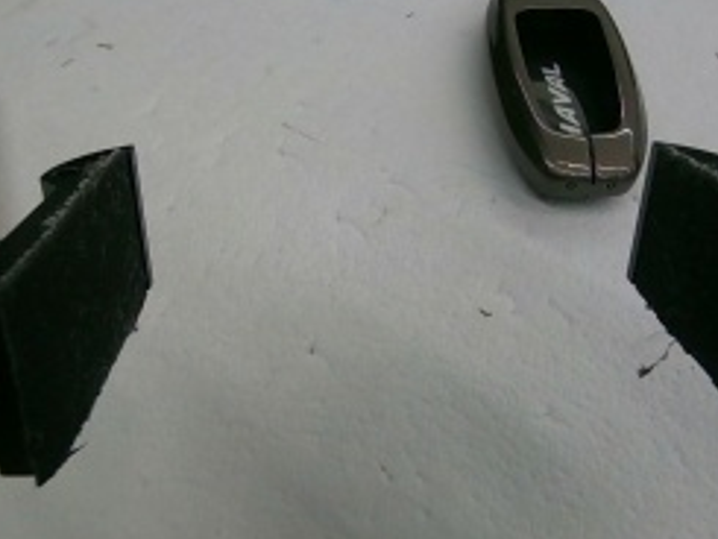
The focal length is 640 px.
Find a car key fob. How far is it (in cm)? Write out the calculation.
Pixel: (570, 98)
Endpoints: (492, 66), (623, 45)
Span in pixels = √((623 - 492)² + (66 - 45)²) = 133 px
Physical span ≈ 3.9 cm
Depth = focal length × physical span / span in pixels = 640 × 3.9 / 133 = 18.8 cm
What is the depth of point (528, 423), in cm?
12.8
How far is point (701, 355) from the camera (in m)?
0.092
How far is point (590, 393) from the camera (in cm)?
13.2
